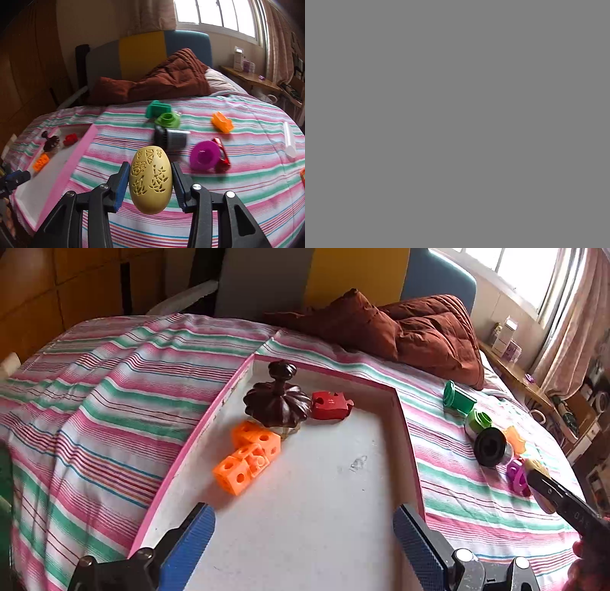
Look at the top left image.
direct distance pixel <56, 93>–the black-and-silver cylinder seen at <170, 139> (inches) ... 58.2
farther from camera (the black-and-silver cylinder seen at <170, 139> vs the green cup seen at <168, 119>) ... green cup
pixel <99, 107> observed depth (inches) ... 17.2
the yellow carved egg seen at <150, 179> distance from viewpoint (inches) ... 3.8
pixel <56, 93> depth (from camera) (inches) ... 39.7
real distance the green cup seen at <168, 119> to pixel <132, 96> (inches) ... 8.2
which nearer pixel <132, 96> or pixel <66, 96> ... pixel <132, 96>
